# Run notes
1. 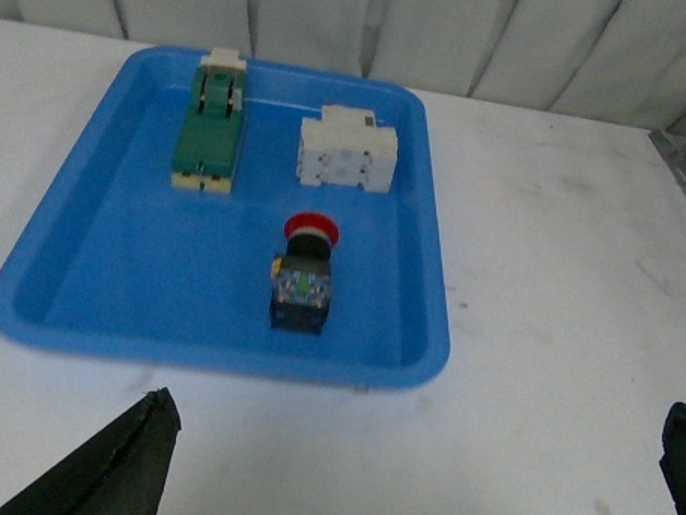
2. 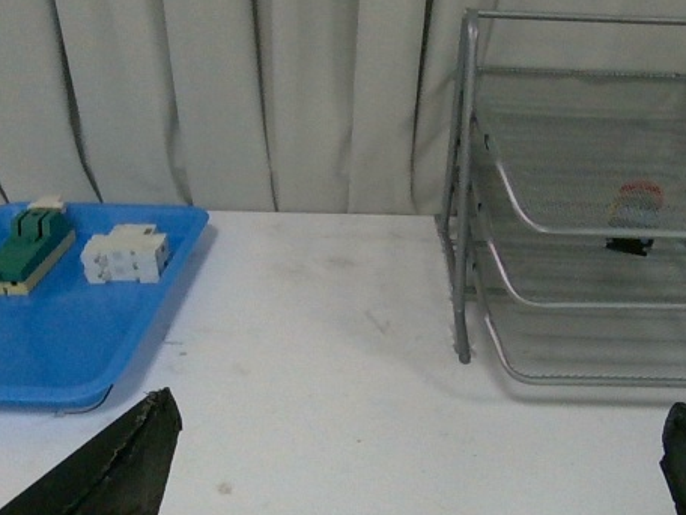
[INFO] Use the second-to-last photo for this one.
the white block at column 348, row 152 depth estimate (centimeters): 46
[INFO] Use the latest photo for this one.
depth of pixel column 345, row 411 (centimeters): 46
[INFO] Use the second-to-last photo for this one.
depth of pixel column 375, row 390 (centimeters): 36
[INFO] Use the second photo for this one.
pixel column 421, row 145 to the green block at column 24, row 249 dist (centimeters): 44
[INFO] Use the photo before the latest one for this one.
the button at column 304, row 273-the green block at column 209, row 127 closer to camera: button
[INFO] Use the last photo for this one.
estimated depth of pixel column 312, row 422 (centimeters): 45
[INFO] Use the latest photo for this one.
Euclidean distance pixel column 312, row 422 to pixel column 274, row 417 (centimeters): 3
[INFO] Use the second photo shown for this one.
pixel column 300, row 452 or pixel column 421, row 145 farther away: pixel column 421, row 145
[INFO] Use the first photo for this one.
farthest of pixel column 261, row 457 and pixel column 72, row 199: pixel column 72, row 199
